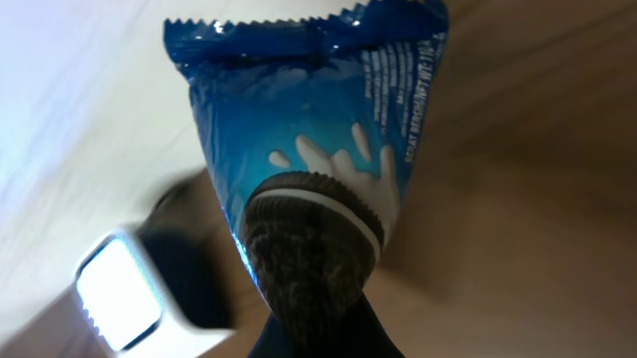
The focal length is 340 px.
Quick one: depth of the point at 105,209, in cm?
About 32.5 centimeters from the camera.

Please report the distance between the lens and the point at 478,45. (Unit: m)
0.226 meters, roughly.

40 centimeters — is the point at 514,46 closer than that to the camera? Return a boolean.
true

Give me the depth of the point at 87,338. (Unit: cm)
It's 41.2 centimeters away.

